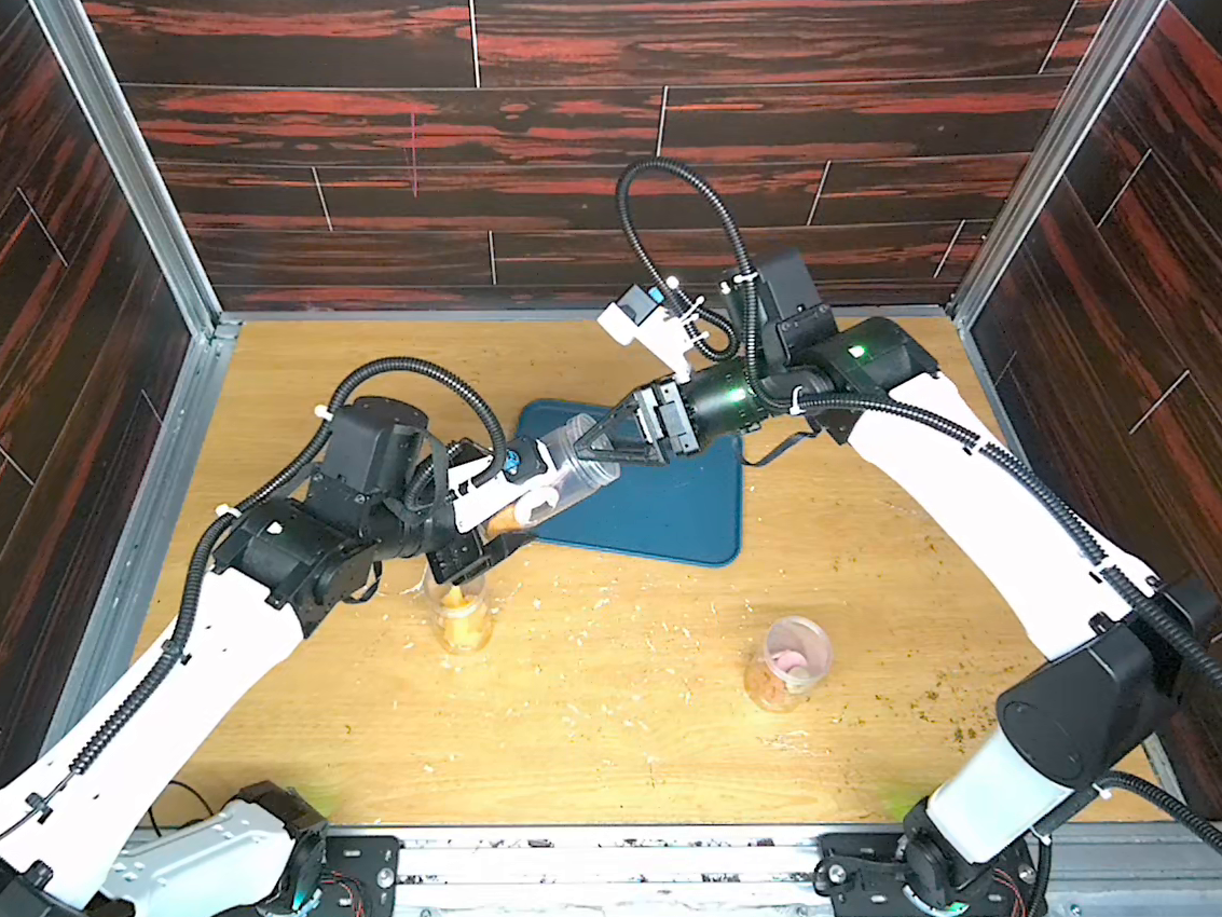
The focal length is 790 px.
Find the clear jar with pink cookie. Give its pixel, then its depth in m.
(794, 664), 0.837 m
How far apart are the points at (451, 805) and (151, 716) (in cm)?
44.9
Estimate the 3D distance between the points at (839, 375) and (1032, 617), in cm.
18.2
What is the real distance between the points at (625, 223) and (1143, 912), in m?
0.80
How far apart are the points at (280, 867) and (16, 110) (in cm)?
78.6
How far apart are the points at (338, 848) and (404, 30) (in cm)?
85.6
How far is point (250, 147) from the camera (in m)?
1.01
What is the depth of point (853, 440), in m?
0.54
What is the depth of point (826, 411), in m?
0.54
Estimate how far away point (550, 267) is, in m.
1.16
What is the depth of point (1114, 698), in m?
0.42
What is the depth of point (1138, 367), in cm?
88.8
